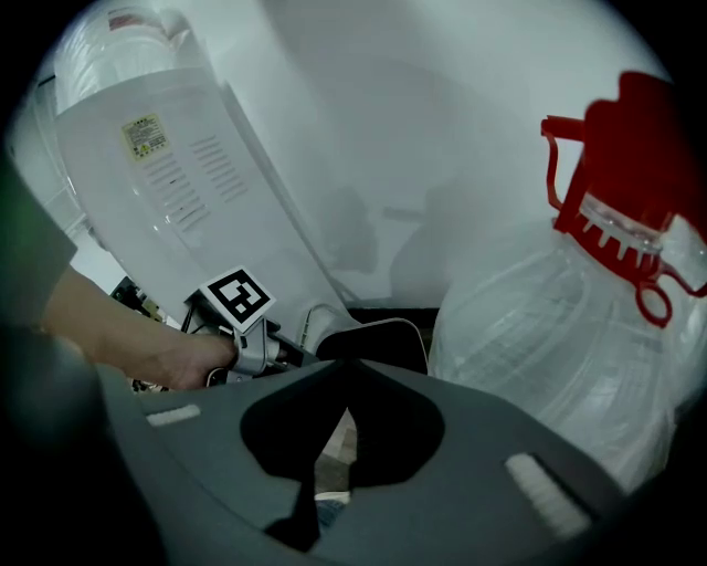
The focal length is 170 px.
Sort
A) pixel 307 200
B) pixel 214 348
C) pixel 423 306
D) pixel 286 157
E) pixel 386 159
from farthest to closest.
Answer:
pixel 423 306 → pixel 307 200 → pixel 286 157 → pixel 386 159 → pixel 214 348

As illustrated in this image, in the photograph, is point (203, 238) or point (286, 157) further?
point (286, 157)

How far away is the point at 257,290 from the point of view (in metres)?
0.179

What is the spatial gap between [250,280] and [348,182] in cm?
22.0

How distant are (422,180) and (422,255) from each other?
148 millimetres

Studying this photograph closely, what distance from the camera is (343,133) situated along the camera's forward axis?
20.6 cm

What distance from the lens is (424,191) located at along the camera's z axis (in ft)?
0.779

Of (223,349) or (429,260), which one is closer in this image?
(223,349)

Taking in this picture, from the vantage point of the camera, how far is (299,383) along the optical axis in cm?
7.3

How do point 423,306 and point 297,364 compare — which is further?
point 423,306

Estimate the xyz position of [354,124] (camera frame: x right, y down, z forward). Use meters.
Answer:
(0.001, -0.228, 0.193)

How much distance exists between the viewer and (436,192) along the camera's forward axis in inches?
9.12

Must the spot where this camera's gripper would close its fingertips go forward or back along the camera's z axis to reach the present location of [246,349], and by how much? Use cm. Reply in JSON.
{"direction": "forward", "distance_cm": 3.0}

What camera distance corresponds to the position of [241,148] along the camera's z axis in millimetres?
209

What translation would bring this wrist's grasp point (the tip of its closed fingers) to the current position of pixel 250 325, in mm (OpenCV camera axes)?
(-96, -7, 42)

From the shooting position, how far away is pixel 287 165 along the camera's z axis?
0.865 feet

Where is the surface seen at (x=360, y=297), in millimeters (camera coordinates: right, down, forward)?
(21, 53, 494)

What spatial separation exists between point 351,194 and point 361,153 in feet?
0.237

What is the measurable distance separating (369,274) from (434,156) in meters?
0.284

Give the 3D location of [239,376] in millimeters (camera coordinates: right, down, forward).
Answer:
(-114, 96, 133)

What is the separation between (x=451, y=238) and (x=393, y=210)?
0.386ft

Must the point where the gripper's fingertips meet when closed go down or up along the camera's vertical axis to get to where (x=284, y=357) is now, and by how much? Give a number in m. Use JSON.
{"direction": "down", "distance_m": 0.044}

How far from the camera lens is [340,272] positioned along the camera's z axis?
439 mm

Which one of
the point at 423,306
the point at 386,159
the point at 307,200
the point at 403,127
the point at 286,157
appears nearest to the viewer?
the point at 403,127

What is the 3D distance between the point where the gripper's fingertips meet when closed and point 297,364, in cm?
12.7

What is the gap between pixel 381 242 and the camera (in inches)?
13.18

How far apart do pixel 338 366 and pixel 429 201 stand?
271mm
